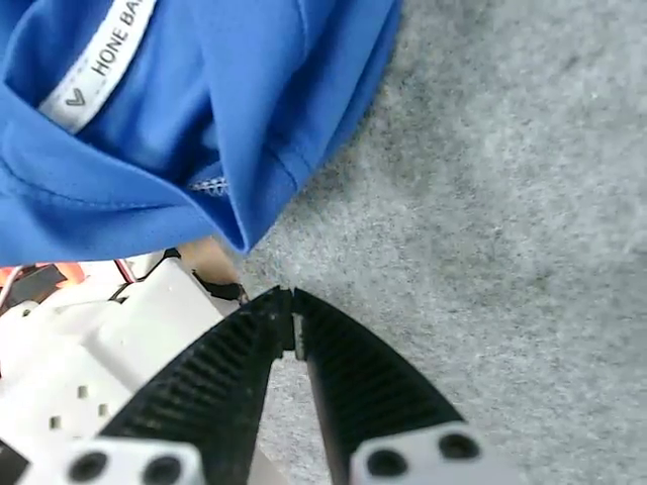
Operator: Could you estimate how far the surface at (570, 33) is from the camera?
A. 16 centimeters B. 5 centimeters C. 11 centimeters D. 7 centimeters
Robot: C
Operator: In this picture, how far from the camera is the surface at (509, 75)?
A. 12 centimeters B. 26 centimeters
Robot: A
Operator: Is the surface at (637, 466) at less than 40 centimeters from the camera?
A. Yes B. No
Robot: A
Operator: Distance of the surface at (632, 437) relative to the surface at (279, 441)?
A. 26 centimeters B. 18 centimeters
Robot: B
